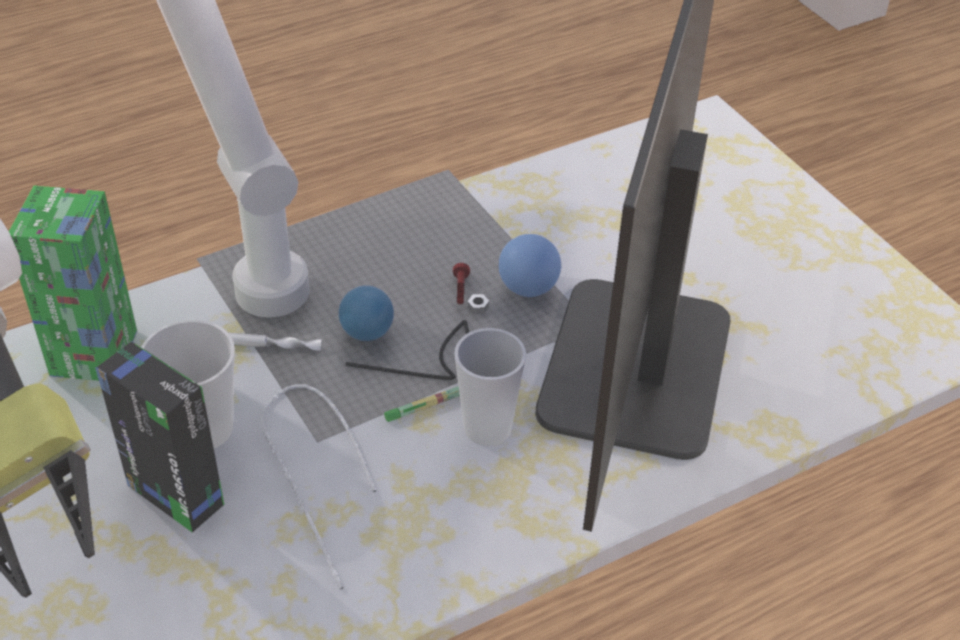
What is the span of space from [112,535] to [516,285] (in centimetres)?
47.5

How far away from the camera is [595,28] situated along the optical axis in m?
3.067

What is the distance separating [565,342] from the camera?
134.6 centimetres

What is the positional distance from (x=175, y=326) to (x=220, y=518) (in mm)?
183

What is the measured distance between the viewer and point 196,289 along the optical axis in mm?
1406

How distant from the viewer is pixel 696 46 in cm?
118.4

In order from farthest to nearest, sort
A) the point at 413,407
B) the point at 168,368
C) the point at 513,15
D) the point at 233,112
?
the point at 513,15
the point at 413,407
the point at 233,112
the point at 168,368

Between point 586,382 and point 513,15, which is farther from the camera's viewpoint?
point 513,15

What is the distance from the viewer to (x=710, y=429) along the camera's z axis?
4.164 ft

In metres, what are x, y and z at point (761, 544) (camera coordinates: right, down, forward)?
(0.436, 0.348, 2.035)

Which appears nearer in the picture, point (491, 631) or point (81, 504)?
point (81, 504)

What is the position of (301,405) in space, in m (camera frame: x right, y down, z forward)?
(-0.175, 0.084, 1.291)

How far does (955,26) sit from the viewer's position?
10.182 ft

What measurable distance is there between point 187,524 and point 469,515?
0.832 feet

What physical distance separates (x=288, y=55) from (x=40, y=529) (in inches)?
76.67

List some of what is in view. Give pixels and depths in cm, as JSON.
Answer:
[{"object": "bolt", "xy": [461, 275], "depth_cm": 140.9}]

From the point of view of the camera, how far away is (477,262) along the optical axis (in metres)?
1.445

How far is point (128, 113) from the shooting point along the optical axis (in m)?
2.796
